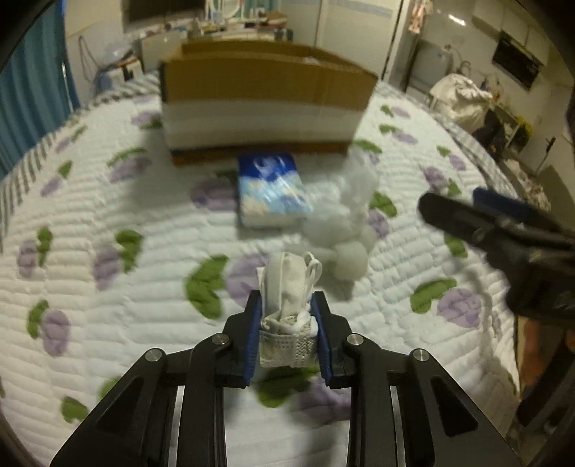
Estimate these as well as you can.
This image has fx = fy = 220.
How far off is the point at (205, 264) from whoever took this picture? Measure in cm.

The camera is 15.1 centimeters from the point at (205, 264).

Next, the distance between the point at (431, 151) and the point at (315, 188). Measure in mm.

About 240 millimeters, straight-line.

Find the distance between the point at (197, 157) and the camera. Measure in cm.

Roughly 19.7 centimeters.

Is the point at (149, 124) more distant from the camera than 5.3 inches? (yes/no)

Yes

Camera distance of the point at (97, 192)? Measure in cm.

It's about 16.8 centimeters away.

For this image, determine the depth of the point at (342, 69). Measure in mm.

Close to 156 millimeters.

